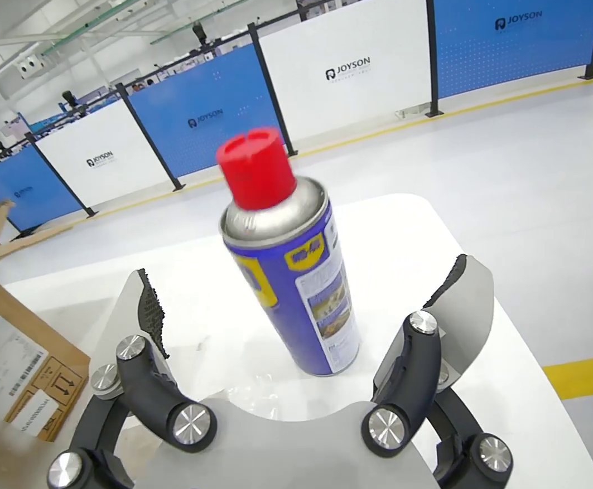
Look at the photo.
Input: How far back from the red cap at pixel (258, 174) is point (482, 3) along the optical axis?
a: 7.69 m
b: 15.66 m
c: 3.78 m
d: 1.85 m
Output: d: 1.85 m
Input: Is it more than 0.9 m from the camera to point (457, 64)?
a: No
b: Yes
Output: b: Yes
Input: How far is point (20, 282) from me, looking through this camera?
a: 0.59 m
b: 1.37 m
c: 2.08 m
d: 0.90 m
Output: a: 0.59 m
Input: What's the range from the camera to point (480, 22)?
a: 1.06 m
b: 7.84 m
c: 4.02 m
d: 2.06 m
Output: d: 2.06 m
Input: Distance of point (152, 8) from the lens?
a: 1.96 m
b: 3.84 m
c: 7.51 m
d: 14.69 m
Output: b: 3.84 m
